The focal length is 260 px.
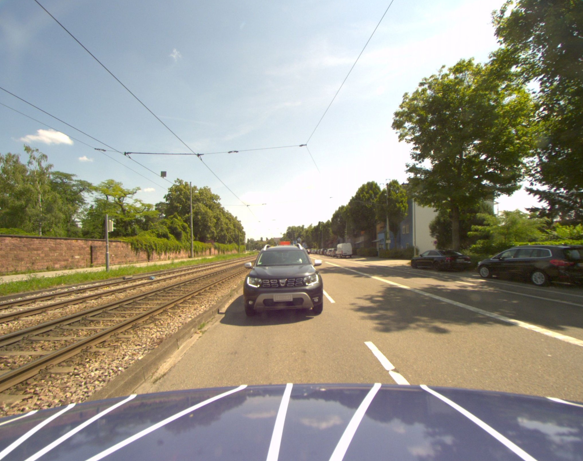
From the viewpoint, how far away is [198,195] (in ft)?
183

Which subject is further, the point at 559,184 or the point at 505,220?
the point at 505,220

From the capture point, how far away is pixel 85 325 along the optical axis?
18.7ft

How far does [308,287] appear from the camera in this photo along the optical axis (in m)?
5.63

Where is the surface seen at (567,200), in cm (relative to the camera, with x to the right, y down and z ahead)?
(2929, -306, 2822)

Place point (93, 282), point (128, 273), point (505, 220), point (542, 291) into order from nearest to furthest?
point (542, 291)
point (93, 282)
point (128, 273)
point (505, 220)

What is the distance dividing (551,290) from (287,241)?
5546 centimetres

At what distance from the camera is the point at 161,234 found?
104 feet

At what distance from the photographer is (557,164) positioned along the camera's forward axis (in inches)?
516

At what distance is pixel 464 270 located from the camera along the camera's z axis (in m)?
16.8

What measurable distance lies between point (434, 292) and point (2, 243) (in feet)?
66.0

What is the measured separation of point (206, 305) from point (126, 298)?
357 cm

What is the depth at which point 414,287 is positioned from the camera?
32.9 ft

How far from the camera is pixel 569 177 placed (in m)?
10.7

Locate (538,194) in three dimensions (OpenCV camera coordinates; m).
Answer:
(27.15, -3.85, 29.32)

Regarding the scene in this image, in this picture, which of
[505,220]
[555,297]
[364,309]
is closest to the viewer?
[364,309]

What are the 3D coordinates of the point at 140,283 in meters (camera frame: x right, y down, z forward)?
(-7.85, 2.75, 13.24)

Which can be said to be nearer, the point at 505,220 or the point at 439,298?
the point at 439,298

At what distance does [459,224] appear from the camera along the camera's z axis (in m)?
24.9

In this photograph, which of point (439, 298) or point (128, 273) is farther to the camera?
point (128, 273)

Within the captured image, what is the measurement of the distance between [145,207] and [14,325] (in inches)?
1785

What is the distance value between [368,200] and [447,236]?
21.0 m

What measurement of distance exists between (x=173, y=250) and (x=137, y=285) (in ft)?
71.5
